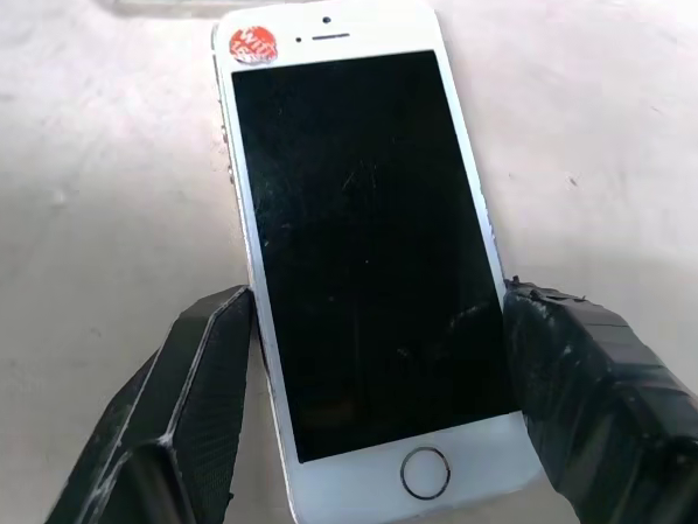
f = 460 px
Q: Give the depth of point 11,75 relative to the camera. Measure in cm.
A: 10.6 centimeters.
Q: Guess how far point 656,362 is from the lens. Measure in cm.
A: 6.5 centimeters.
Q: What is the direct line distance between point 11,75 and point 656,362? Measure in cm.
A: 14.3 centimeters.
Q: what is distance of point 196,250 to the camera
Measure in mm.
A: 102 millimeters.
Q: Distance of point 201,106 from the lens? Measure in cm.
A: 11.0 centimeters.
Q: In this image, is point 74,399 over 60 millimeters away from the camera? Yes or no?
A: Yes.
